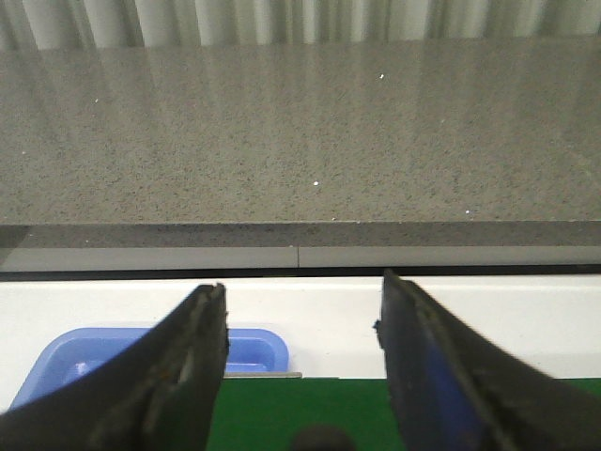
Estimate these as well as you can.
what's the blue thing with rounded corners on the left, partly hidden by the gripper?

it looks like a shallow plastic tray.

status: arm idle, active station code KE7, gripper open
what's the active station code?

the active station code is KE7.

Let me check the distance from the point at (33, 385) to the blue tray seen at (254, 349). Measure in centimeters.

Approximately 21.6 cm.

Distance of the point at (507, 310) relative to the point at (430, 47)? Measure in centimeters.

Close to 62.6 cm.

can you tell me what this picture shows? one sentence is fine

two blurry dark gripper fingers reach over a green surface and a blue tray, with a white surface and a speckled grey-brown area behind them.

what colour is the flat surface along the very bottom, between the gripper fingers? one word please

green

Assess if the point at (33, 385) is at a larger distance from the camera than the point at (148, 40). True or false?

False.

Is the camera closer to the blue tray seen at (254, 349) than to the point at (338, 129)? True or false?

True.

